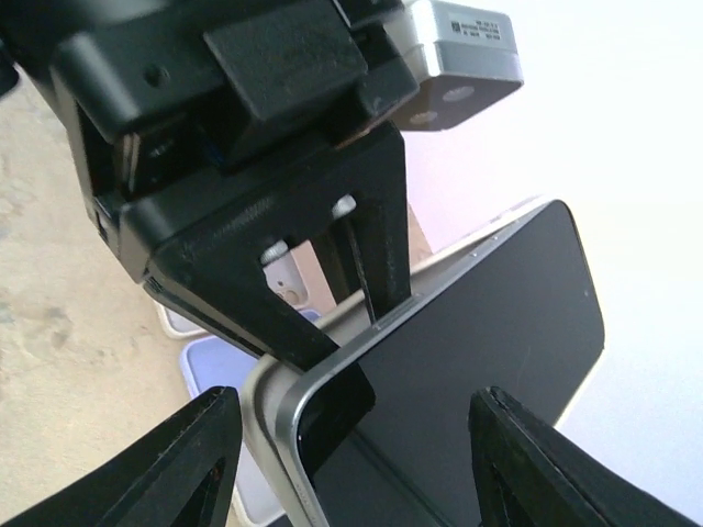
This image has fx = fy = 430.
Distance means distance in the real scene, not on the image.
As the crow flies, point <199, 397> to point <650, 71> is 532mm.
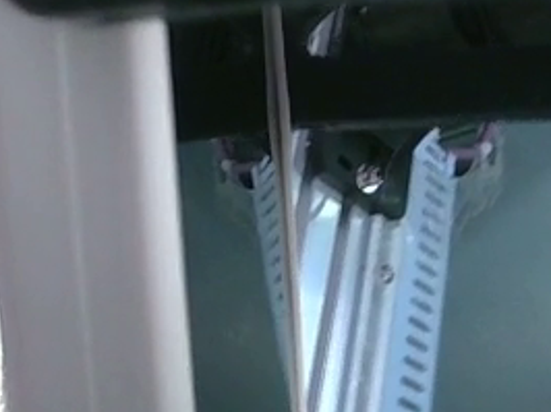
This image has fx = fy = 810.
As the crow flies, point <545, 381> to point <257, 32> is 465mm.
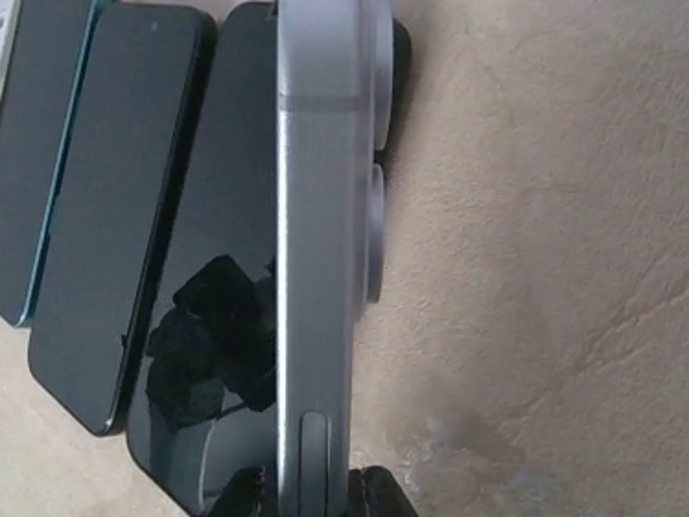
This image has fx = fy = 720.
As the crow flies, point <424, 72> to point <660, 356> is 84mm.
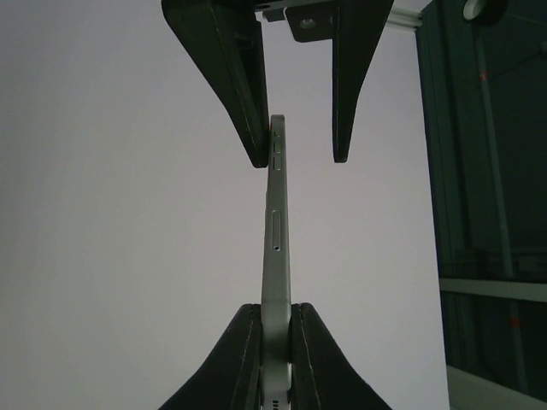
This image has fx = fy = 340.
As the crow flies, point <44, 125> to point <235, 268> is 385mm.
